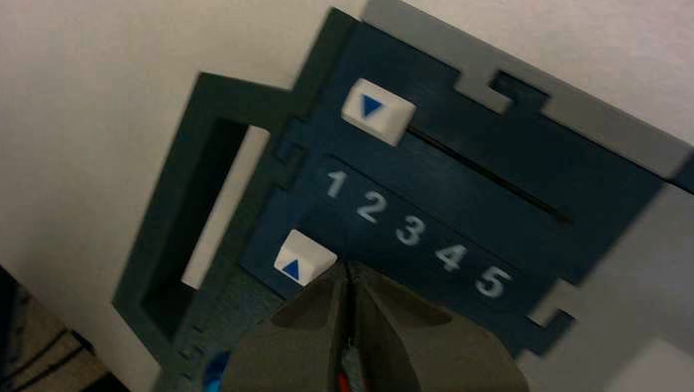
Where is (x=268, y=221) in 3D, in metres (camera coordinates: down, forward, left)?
(0.010, 0.158, 0.030)

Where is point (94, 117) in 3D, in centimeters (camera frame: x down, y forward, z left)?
(-5.5, 28.4, 17.6)

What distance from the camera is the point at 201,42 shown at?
0.250 m

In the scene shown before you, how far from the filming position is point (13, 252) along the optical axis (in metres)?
0.333

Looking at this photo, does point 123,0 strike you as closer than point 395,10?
No

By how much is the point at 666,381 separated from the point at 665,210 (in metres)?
0.052

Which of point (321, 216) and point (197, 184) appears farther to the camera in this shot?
point (197, 184)

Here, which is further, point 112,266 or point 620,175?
point 112,266

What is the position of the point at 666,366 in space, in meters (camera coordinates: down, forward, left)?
(0.050, 0.127, -0.093)

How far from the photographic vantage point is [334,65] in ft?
0.461

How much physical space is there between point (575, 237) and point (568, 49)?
0.106 metres

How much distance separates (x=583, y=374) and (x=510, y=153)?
0.240 feet

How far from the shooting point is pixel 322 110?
5.68 inches

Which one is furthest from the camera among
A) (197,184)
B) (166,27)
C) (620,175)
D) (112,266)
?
(112,266)

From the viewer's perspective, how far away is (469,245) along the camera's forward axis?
0.136m

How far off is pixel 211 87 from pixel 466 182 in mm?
98

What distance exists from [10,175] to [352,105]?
334mm

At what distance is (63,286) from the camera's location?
0.318 meters

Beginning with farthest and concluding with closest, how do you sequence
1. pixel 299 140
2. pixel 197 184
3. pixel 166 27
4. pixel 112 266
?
pixel 112 266, pixel 166 27, pixel 197 184, pixel 299 140

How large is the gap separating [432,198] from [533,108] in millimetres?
39

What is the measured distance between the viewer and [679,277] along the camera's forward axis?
0.121 meters

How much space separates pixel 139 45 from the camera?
0.263 meters

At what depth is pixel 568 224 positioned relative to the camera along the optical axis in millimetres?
127
